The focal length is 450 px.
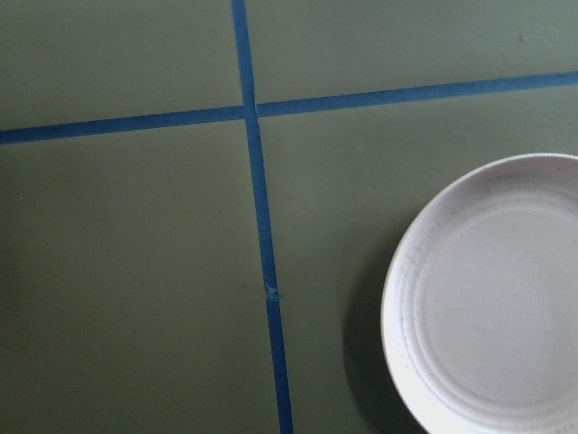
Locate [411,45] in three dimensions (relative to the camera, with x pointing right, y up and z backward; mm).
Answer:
(89, 124, -330)

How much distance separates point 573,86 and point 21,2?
1.324 feet

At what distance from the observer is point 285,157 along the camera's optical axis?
0.331 metres

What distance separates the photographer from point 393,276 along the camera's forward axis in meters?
0.313

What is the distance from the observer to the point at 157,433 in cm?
33.4

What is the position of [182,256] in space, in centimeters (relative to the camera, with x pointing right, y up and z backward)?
(-7.8, -2.9, -33.1)

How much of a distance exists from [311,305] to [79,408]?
0.186 m

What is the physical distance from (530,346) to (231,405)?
22.6cm

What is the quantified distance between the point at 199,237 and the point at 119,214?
59 mm

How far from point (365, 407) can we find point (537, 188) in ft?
0.674

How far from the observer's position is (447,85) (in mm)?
332

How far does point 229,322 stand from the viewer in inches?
13.16

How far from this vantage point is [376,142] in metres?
0.332

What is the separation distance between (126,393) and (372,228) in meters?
0.218

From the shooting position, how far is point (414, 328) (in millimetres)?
328

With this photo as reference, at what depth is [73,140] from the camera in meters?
0.327

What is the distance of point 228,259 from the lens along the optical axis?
13.09 inches

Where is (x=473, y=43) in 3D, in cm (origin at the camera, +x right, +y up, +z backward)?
(13.4, 12.7, -33.1)
